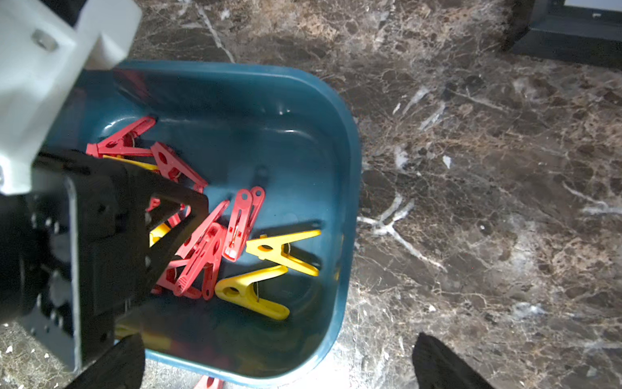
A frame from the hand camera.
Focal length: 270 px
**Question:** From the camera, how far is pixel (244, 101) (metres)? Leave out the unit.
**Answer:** 0.183

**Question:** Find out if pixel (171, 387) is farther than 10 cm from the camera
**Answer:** yes

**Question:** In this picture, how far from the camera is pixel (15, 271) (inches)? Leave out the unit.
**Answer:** 3.1

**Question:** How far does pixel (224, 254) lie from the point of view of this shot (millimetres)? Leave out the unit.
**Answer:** 205

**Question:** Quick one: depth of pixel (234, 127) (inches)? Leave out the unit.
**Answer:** 8.5

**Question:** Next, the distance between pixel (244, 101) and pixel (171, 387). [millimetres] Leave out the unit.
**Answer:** 224

